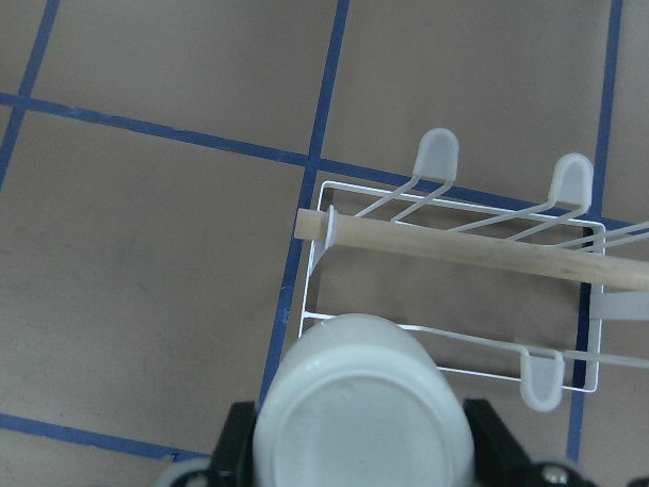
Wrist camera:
Operator: For the spot at pixel (x=355, y=340) and the spot at pixel (x=262, y=146), whose distance to the camera is larger?
Robot: The spot at pixel (x=262, y=146)
Operator: For the spot at pixel (x=395, y=234) and the spot at pixel (x=404, y=127), whose distance to the camera is larger?
Robot: The spot at pixel (x=404, y=127)
Operator: Depth estimate for the spot at pixel (x=584, y=150), please. Use centimetres. No need to be exact.
Robot: 41 centimetres
